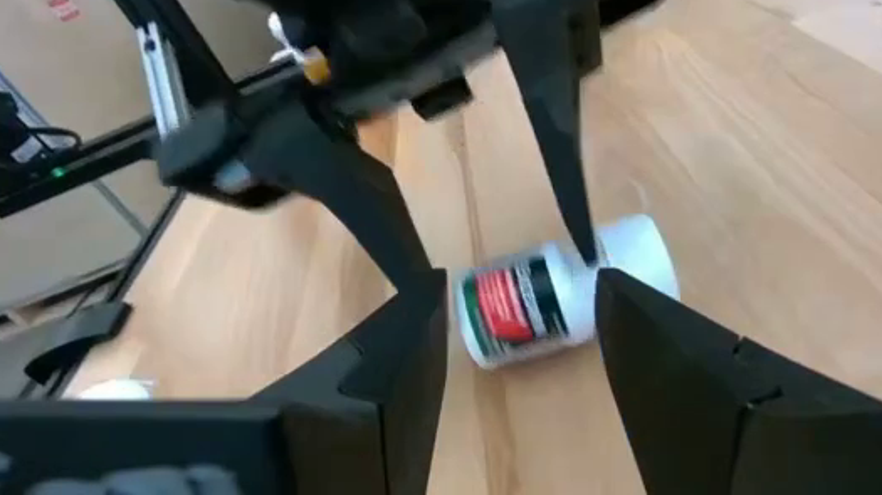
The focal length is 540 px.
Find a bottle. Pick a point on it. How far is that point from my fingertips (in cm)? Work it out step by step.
Where the fingertips would meet: pixel (520, 288), depth ~ 10.9 cm
Bottle: pixel (535, 299), depth ~ 17.0 cm
Forward = object depth - fingertip depth = 17.0 - 10.9 = 6.1 cm
Right of the fingertips ~ 1.1 cm
Down from the fingertips ~ 1.4 cm
Straight-line distance = sqrt(forward**2 + right**2 + down**2) = sqrt(6.1**2 + 1.1**2 + 1.4**2) = 6.4 cm
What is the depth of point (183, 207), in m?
0.406
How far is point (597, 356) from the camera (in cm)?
17.7
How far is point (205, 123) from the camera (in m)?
0.179
